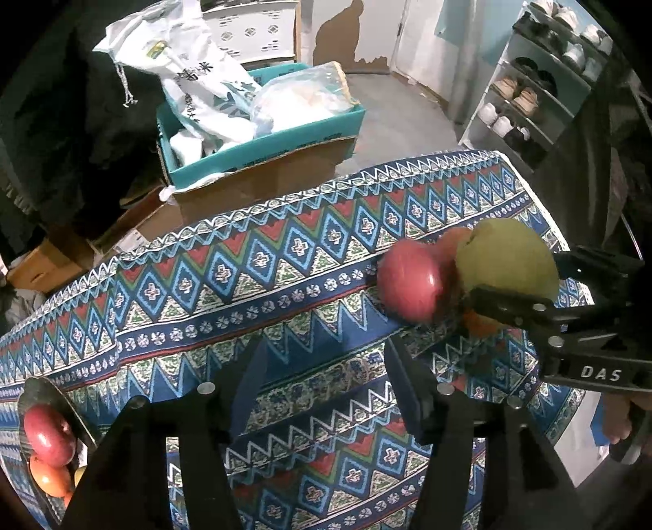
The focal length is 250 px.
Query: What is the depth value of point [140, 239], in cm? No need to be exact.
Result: 47 centimeters
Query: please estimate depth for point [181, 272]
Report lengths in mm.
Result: 196 millimeters
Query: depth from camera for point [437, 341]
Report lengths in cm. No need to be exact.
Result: 22 centimeters
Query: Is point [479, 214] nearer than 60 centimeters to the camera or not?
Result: yes
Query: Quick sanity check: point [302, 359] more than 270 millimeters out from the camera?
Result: no
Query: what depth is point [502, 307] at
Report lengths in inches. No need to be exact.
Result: 4 inches
